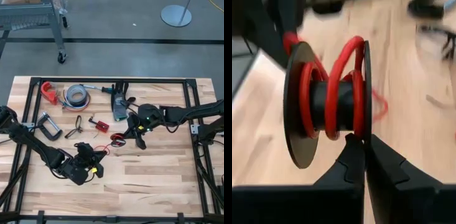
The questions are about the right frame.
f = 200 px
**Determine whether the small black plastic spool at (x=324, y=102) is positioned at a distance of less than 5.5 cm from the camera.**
no

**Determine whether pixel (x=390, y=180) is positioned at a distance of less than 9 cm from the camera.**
yes

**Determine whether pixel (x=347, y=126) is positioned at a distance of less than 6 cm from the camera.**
no

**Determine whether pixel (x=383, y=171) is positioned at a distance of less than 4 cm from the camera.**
no

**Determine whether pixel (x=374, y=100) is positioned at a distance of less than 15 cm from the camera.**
no

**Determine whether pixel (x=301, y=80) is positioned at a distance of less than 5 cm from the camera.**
no

